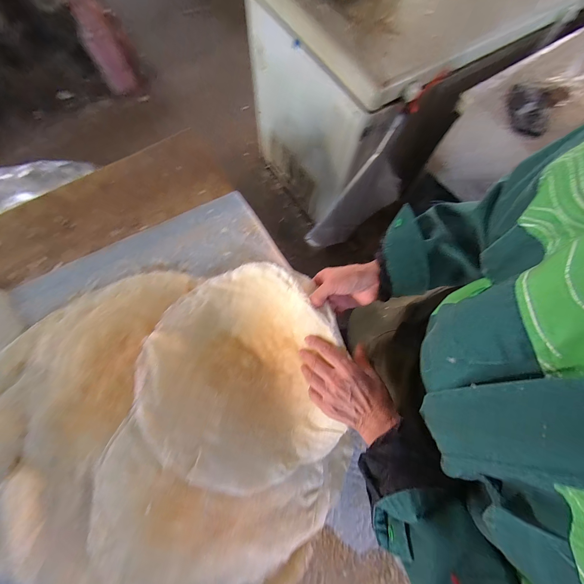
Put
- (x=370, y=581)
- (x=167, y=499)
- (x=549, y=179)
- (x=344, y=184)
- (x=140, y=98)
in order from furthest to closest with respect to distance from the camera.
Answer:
(x=140, y=98) > (x=344, y=184) > (x=370, y=581) > (x=167, y=499) > (x=549, y=179)

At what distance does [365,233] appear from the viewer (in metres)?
1.48

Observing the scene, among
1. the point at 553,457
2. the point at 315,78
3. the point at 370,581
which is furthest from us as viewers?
the point at 315,78

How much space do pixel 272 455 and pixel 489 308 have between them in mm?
392

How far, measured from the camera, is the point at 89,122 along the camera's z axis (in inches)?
67.88

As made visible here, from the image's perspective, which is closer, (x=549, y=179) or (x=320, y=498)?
(x=549, y=179)

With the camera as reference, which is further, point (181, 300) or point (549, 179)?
point (181, 300)

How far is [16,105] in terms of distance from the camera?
149.9 cm

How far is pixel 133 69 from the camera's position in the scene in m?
1.72

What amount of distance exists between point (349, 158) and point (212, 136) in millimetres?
1369

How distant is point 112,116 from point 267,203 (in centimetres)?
128.5

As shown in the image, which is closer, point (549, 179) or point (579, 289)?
point (579, 289)

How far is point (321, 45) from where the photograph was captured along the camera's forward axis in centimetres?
78.7

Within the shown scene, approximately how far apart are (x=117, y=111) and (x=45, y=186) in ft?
4.67

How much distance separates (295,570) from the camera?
0.41 m

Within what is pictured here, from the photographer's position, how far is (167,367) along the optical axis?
1.393 feet

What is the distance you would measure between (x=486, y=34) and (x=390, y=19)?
1.134 ft

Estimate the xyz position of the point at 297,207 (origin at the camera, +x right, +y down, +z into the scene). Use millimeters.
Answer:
(37, -540, 1613)

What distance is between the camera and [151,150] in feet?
2.03

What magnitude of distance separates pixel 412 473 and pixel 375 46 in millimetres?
1028

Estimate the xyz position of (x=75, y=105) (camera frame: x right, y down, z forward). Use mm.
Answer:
(-1420, -1226, 1653)

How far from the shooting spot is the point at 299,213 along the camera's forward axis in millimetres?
1618

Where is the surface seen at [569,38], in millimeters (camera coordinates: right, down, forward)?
(973, -890, 883)
